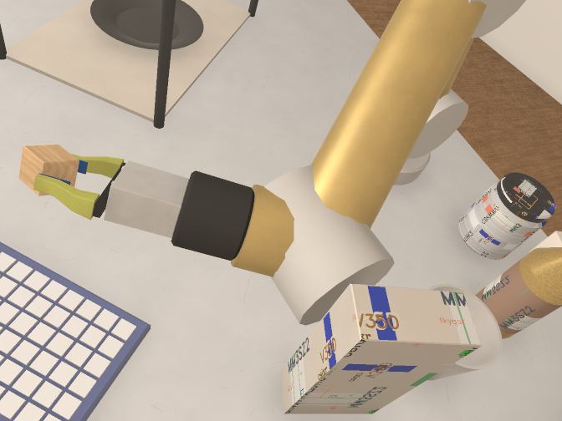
### Please determine how far apart the jar at <506, 215> and the cube at <47, 164> are.
1) 0.194 m 2) 0.316 m 3) 0.514 m 4) 0.837 m
3

### What's the distance from my viewpoint to the cube at <47, 164>?
1) 0.183 m 2) 0.353 m
2

### What's the distance from my viewpoint to the box at <376, 349>?
1) 0.152 m 2) 0.305 m
2

### Let me know the depth of the plate at <145, 22>.
1) 0.353 m 2) 0.735 m
2

### Tell me if the point at <290, 349> is beyond 0.3 m from the camera.
1) Yes 2) No
1

### camera to the jar at <506, 215> distance pls
1) 0.567 m 2) 4.978 m 3) 1.169 m 4) 2.413 m
1

